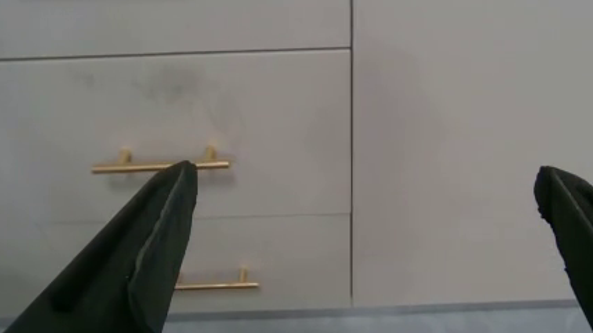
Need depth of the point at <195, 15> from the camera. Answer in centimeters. Roughly 40.6 cm from the viewpoint.
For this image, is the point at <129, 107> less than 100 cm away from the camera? Yep.
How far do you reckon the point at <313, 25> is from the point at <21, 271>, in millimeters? I'd say 556 mm.
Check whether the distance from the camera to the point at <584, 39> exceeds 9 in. Yep.
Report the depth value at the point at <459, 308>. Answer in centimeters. About 76.4 cm.
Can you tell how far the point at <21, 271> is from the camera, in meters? The depth is 0.673 m.
